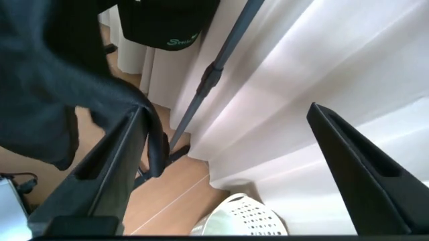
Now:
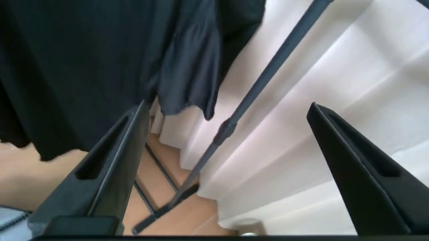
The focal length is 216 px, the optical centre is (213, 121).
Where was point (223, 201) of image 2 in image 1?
[214, 162]
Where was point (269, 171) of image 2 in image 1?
[262, 130]
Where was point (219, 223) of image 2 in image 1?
[211, 183]
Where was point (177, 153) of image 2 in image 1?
[167, 113]
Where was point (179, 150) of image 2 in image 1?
[169, 110]
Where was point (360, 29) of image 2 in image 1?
out of view
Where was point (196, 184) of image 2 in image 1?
[187, 145]
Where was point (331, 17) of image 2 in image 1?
out of view
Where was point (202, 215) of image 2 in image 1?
[192, 176]
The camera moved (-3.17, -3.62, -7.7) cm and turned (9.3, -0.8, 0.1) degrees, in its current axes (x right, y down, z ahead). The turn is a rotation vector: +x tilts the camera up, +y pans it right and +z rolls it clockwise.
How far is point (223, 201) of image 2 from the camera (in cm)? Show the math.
Same point in image 1: (214, 162)
Lens distortion: small
Without the rotation = (214, 162) rotated by (-9.3, 0.8, -0.1) degrees = (217, 200)
Shift in x = 217 - 223 = -6 px, too small to triangulate
Depth ≈ 113.9 cm
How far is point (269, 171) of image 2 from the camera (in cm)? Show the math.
Same point in image 1: (262, 130)
Lens distortion: small
Without the rotation = (262, 130) rotated by (-9.3, 0.8, -0.1) degrees = (266, 166)
Shift in y = 166 - 171 = -5 px, too small to triangulate
Depth ≈ 79.6 cm
